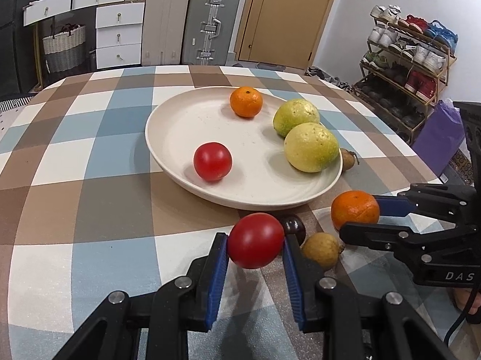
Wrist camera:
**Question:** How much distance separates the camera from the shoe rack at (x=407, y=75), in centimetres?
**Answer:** Somewhere near 114.5 cm.

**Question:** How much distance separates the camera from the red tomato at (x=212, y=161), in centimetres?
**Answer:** Somewhere near 16.4 cm.

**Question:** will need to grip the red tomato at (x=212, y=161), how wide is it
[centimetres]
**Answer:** That'd be about 3.1 cm.

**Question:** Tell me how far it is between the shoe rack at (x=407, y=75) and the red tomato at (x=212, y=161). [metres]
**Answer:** Around 1.630 m, point to point.

